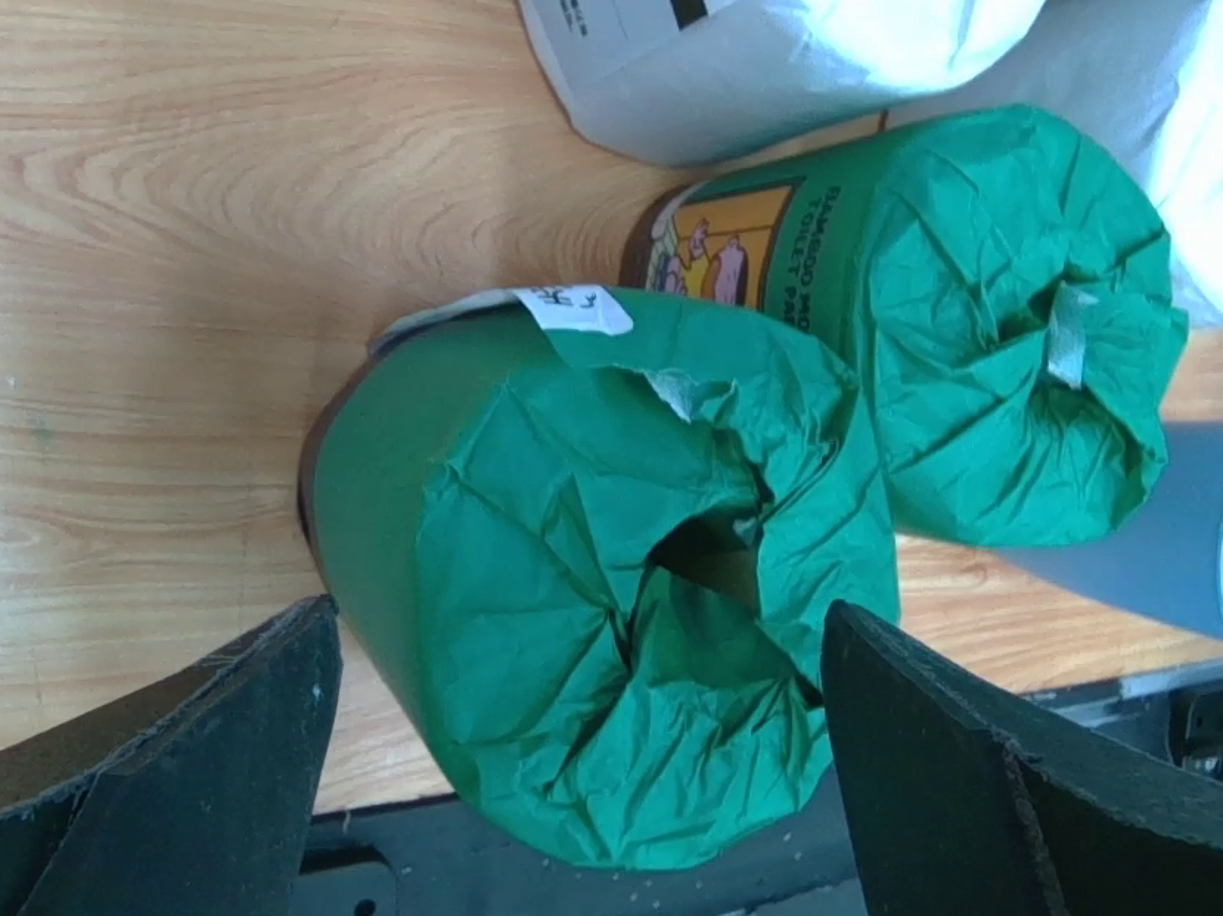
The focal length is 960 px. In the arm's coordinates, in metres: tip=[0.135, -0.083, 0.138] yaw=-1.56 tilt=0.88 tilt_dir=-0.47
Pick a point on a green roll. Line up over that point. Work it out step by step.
Green roll: at (593, 499)
Going straight down, the gripper lands at: (511, 586)
Gap right in the image ≈ 0.013 m
Gap up in the image ≈ 0.016 m
Image right, in the arm's axes = (cos(yaw), sin(yaw)) = (cos(-1.56), sin(-1.56)) = (0.011, -1.000)
Image up, in the arm's axes = (-sin(yaw), cos(yaw)) = (1.000, 0.011)
Move = gap right × image right + gap up × image up = 0.013 × (0.011, -1.000) + 0.016 × (1.000, 0.011) = (0.016, -0.013) m
New position = tip + move = (0.135, -0.083) + (0.016, -0.013) = (0.151, -0.096) m
Distance to move = √(0.016² + (-0.013)²) = 0.021 m
Lined up already (within 0.02 m)? 0.021 ≥ 0.02, so no
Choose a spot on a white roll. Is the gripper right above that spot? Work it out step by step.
White roll: at (711, 53)
Going straight down, the gripper lands at: (511, 586)
Gap right in the image ≈ 0.064 m
Gap up in the image ≈ 0.110 m
Image right, in the arm's axes = (cos(yaw), sin(yaw)) = (cos(-1.56), sin(-1.56)) = (0.011, -1.000)
Image up, in the arm's axes = (-sin(yaw), cos(yaw)) = (1.000, 0.011)
Move = gap right × image right + gap up × image up = 0.064 × (0.011, -1.000) + 0.110 × (1.000, 0.011) = (0.111, -0.063) m
New position = tip + move = (0.135, -0.083) + (0.111, -0.063) = (0.246, -0.146) m
Distance to move = √(0.111² + (-0.063)²) = 0.128 m
Lined up (within 0.02 m)? 0.128 ≥ 0.02, so no
